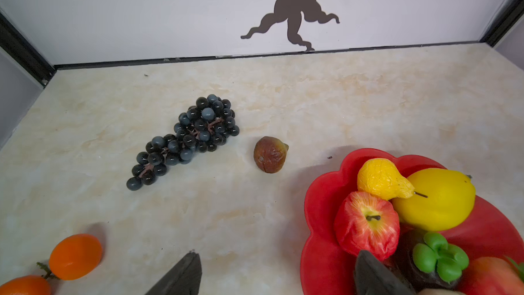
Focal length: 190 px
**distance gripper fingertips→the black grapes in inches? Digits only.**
9.2

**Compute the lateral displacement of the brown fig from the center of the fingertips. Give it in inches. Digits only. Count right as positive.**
-0.3

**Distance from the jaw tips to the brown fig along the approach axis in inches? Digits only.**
7.2

